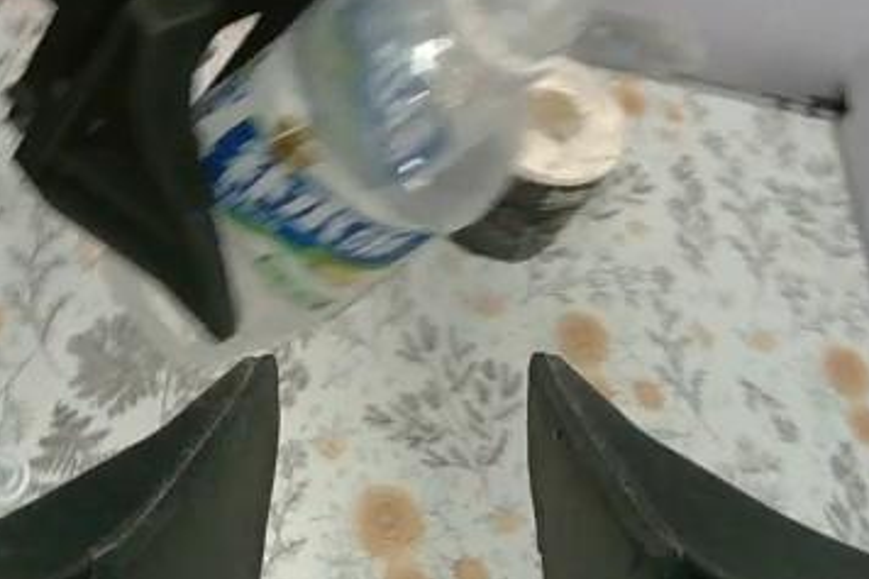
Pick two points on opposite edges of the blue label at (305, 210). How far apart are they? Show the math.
Actual size ~ 5.9 cm
Endpoints: (209, 149), (390, 264)
Size in pixels = sqrt((390 - 209)**2 + (264 - 149)**2) = 214 px
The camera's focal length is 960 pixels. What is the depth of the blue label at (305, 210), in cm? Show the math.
Distance from the camera = focal length * actual size / size in pixels = 960 * 5.9 / 214 = 26.5 cm
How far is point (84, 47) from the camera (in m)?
0.26
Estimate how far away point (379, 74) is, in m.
0.23
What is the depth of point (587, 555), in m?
0.10
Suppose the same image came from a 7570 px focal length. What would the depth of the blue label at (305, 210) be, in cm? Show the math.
Distance from the camera = focal length * actual size / size in pixels = 7570 * 5.9 / 214 = 208.7 cm
